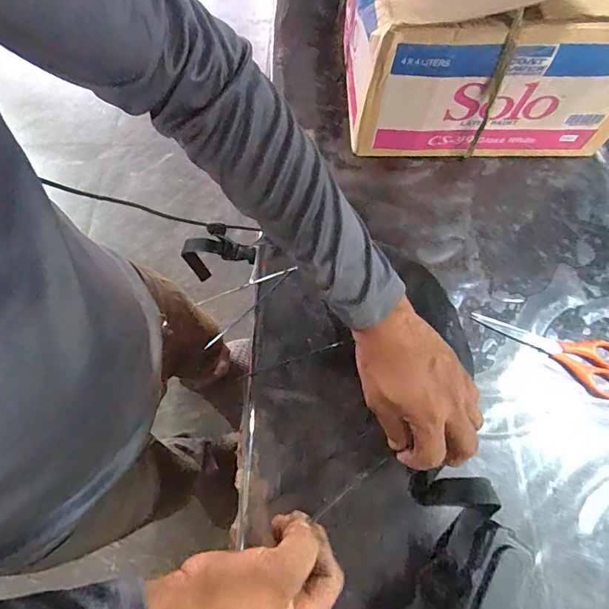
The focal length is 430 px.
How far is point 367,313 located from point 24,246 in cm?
24.7

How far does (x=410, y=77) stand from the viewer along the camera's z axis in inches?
18.72

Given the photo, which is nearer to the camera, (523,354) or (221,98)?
(221,98)

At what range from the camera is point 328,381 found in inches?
20.41

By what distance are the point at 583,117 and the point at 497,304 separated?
279 millimetres

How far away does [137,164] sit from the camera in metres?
1.654

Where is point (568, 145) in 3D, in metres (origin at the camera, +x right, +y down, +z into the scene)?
(0.383, -0.234, 0.596)

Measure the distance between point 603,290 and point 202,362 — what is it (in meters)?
0.738

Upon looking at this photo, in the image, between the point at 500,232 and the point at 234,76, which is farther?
the point at 500,232

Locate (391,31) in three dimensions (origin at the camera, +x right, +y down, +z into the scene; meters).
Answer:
(0.093, -0.292, 0.418)

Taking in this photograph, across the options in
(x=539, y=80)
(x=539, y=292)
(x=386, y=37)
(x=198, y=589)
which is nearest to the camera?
(x=198, y=589)

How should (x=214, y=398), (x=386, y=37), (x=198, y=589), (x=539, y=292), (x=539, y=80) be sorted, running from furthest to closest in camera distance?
(x=214, y=398)
(x=539, y=292)
(x=539, y=80)
(x=386, y=37)
(x=198, y=589)

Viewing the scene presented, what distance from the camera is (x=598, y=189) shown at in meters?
0.601

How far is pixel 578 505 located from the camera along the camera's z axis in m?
0.487

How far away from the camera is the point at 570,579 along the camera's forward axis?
1.527 ft

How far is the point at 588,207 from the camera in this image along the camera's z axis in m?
0.594

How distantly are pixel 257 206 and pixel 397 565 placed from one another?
1.248ft

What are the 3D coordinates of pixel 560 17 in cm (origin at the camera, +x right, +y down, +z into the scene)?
(27.0, -30.3, 41.2)

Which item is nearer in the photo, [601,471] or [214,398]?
[601,471]

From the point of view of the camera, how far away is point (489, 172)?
620 millimetres

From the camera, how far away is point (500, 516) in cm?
48.5

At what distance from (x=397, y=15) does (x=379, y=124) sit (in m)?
0.146

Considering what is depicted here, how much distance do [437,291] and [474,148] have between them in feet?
0.805
